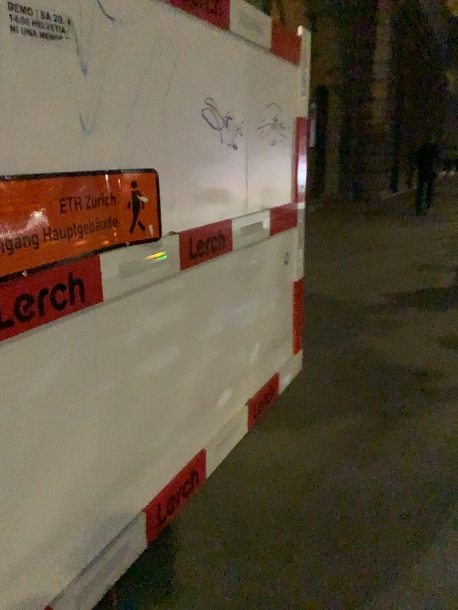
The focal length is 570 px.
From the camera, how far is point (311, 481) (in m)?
2.57

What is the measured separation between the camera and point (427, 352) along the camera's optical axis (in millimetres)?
4168

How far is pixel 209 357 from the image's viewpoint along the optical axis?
2.59 m

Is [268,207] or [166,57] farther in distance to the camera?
[268,207]

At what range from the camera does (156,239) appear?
6.48 ft

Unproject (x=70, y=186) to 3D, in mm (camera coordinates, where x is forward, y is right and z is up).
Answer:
(1570, -442, 331)

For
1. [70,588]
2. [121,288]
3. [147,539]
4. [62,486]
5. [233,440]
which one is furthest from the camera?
[233,440]

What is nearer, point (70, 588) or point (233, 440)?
point (70, 588)

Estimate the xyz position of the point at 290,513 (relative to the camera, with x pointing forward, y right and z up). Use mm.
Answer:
(2347, 250, -851)

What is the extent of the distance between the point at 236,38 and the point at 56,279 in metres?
1.55

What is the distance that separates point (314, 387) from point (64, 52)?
260 cm

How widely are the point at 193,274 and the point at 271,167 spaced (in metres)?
1.05

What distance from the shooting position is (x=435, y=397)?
3421mm

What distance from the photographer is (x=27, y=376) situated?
59.8 inches

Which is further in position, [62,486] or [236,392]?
[236,392]

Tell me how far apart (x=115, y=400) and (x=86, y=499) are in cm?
32

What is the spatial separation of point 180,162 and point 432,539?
1.74m

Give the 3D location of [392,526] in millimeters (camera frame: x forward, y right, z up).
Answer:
(2260, 642, -872)

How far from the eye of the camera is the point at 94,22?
1606mm

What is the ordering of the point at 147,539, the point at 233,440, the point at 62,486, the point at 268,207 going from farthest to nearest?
the point at 268,207, the point at 233,440, the point at 147,539, the point at 62,486

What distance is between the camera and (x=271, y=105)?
303cm

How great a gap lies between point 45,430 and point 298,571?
3.41 feet

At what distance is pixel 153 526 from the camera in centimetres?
218
